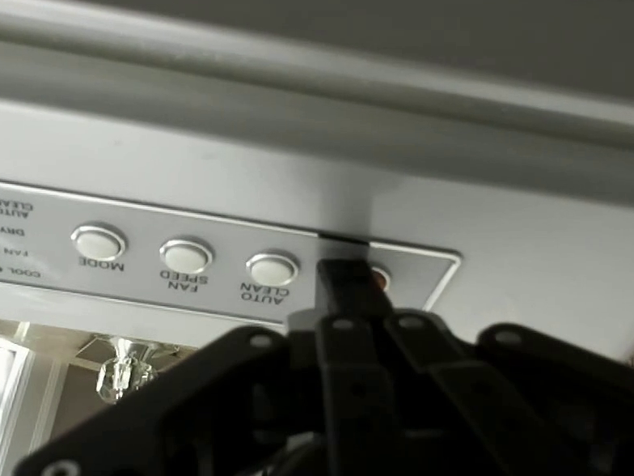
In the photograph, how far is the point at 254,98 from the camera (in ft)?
0.484

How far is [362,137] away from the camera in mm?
151

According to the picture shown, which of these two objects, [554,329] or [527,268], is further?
[554,329]

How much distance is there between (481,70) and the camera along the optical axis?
14.2 centimetres

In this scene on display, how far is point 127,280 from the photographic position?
0.598ft

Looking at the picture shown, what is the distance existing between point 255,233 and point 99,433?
84 millimetres

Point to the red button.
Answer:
[383,280]

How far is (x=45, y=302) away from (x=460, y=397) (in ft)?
0.483

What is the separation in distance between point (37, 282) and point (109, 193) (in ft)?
0.169

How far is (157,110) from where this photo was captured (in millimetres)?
142

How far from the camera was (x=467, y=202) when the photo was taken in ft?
0.523

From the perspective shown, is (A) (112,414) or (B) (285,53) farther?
(B) (285,53)

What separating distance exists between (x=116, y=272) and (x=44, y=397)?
1273 mm

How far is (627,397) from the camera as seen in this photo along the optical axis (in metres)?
0.109

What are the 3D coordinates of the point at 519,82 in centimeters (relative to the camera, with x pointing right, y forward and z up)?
(4.6, 14.3, 3.6)

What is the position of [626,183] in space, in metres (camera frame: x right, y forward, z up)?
(0.078, 0.162, 0.014)

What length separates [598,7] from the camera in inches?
6.05

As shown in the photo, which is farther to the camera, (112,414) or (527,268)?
(527,268)
